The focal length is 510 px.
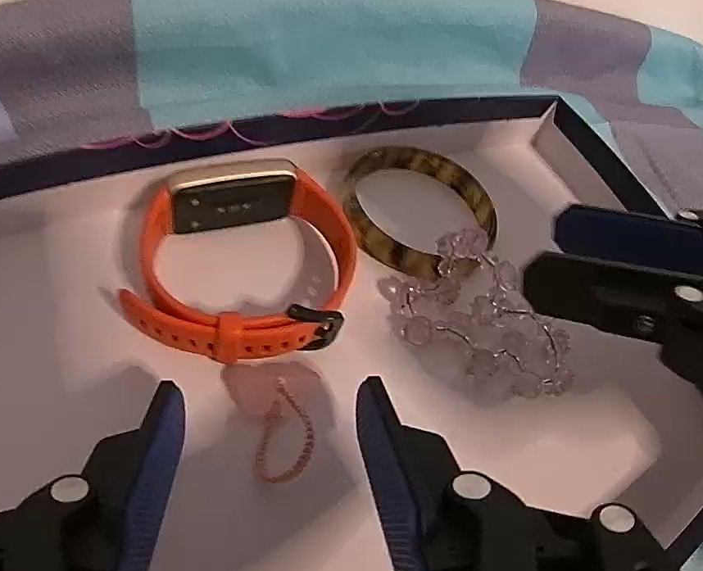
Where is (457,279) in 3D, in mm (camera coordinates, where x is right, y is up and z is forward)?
(37, 2, 173)

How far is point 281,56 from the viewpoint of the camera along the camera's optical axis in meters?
0.236

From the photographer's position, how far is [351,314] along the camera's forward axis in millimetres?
162

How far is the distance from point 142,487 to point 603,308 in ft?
0.362

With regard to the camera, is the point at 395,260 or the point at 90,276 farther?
the point at 395,260

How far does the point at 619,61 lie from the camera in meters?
0.360

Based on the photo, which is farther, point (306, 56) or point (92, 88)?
point (306, 56)

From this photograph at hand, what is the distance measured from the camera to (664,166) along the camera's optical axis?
0.915 ft

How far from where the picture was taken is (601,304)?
4.56 inches

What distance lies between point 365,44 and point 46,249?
195mm

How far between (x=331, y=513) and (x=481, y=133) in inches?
6.88

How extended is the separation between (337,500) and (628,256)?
0.380 ft

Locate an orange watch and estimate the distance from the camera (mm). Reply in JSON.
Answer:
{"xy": [240, 261], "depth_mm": 162}

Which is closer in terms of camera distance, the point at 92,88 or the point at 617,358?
the point at 617,358

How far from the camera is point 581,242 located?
15.7cm

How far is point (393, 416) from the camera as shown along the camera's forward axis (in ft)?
0.342

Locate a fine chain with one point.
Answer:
(277, 421)

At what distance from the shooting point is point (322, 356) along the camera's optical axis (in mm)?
150

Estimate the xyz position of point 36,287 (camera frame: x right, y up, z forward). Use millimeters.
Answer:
(-98, -1, 137)

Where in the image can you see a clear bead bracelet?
(486, 327)

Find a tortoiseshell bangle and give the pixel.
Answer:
(420, 216)
